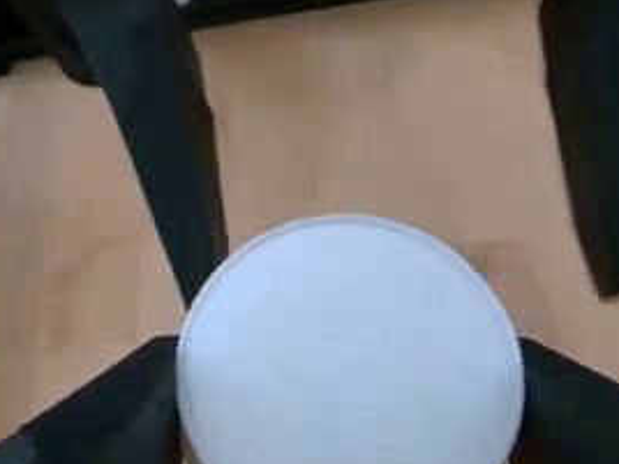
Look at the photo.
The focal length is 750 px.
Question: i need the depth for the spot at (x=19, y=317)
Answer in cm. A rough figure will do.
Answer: Measured from the camera, the spot at (x=19, y=317) is 36 centimeters away.

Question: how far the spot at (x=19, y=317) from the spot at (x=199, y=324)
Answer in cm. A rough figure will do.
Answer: Straight-line distance, the spot at (x=19, y=317) to the spot at (x=199, y=324): 30 centimeters.

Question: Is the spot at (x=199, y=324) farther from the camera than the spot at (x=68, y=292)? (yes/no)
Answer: no

